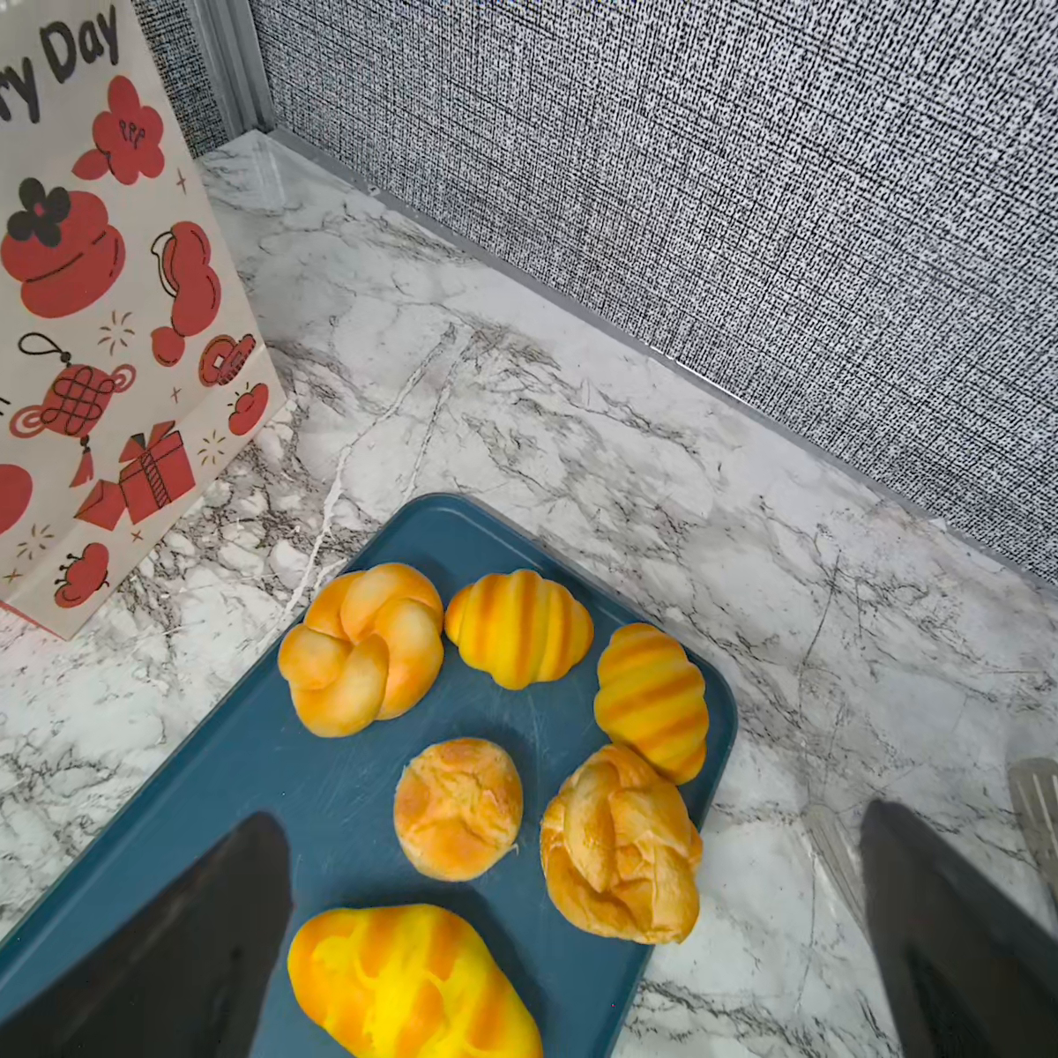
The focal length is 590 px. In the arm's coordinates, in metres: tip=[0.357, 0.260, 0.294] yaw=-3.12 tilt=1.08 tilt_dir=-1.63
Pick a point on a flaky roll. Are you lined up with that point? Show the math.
Flaky roll: at (619, 847)
Spot straight below the gripper: (497, 924)
Offset right in the picture ≈ 0.058 m
Offset up in the picture ≈ 0.031 m
Picture right, in the arm's axes = (cos(yaw), sin(yaw)) = (cos(-3.12), sin(-3.12)) = (-1.000, -0.022)
Picture up, in the arm's axes = (-sin(yaw), cos(yaw)) = (0.022, -1.000)
Move = offset right × picture right + offset up × picture up = 0.058 × (-1.000, -0.022) + 0.031 × (0.022, -1.000) = (-0.057, -0.032) m
Goal = tip + move = (0.357, 0.260) + (-0.057, -0.032) = (0.300, 0.228) m
Distance to move = √((-0.057)² + (-0.032)²) = 0.065 m
Lined up (within 0.02 m)? 0.065 ≥ 0.02, so no
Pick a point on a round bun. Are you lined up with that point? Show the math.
Round bun: at (457, 808)
Spot straight below the gripper: (497, 924)
Offset right in the picture ≈ -0.027 m
Offset up in the picture ≈ 0.046 m
Picture right, in the arm's axes = (cos(yaw), sin(yaw)) = (cos(-3.12), sin(-3.12)) = (-1.000, -0.022)
Picture up, in the arm's axes = (-sin(yaw), cos(yaw)) = (0.022, -1.000)
Move = offset right × picture right + offset up × picture up = -0.027 × (-1.000, -0.022) + 0.046 × (0.022, -1.000) = (0.028, -0.045) m
Goal = tip + move = (0.357, 0.260) + (0.028, -0.045) = (0.385, 0.215) m
Distance to move = √(0.028² + (-0.045)²) = 0.053 m
Lined up (within 0.02 m)? 0.053 ≥ 0.02, so no
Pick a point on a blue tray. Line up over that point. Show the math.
Blue tray: at (317, 789)
Spot straight below the gripper: (497, 924)
Offset right in the picture ≈ -0.107 m
Offset up in the picture ≈ 0.058 m
Picture right, in the arm's axes = (cos(yaw), sin(yaw)) = (cos(-3.12), sin(-3.12)) = (-1.000, -0.022)
Picture up, in the arm's axes = (-sin(yaw), cos(yaw)) = (0.022, -1.000)
Move = offset right × picture right + offset up × picture up = -0.107 × (-1.000, -0.022) + 0.058 × (0.022, -1.000) = (0.108, -0.056) m
Goal = tip + move = (0.357, 0.260) + (0.108, -0.056) = (0.465, 0.204) m
Distance to move = √(0.108² + (-0.056)²) = 0.122 m
Already lined up (within 0.02 m)? 0.122 ≥ 0.02, so no
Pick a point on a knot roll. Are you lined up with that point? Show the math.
Knot roll: at (361, 649)
Spot straight below the gripper: (497, 924)
Offset right in the picture ≈ -0.091 m
Offset up in the picture ≈ 0.123 m
Picture right, in the arm's axes = (cos(yaw), sin(yaw)) = (cos(-3.12), sin(-3.12)) = (-1.000, -0.022)
Picture up, in the arm's axes = (-sin(yaw), cos(yaw)) = (0.022, -1.000)
Move = offset right × picture right + offset up × picture up = -0.091 × (-1.000, -0.022) + 0.123 × (0.022, -1.000) = (0.094, -0.121) m
Goal = tip + move = (0.357, 0.260) + (0.094, -0.121) = (0.451, 0.139) m
Distance to move = √(0.094² + (-0.121)²) = 0.153 m
Lined up (within 0.02 m)? 0.153 ≥ 0.02, so no
